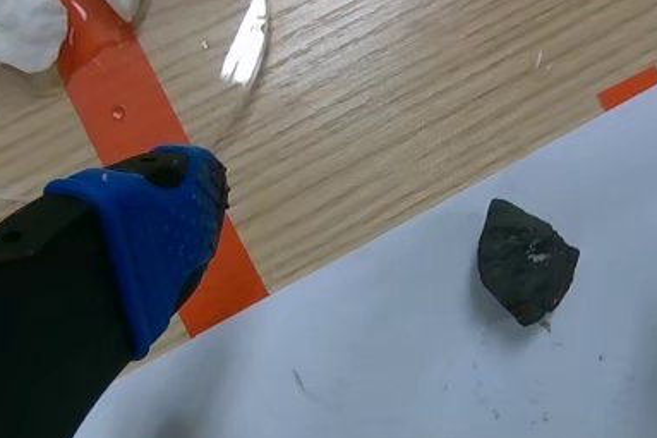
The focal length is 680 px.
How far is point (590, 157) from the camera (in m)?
0.175
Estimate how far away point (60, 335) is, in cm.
7.9
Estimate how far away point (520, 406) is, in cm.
16.2
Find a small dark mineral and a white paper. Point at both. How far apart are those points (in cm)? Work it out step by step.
Small dark mineral: at (524, 261), depth ≈ 15.3 cm
White paper: at (371, 421), depth ≈ 15.7 cm
Offset across the image ≈ 5.1 cm
Depth offset = 15.7 − 15.3 = 0.4 cm
Straight-line distance = √(offset across the image² + depth offset²) = √(5.1² + 0.4²) = 5.1 cm
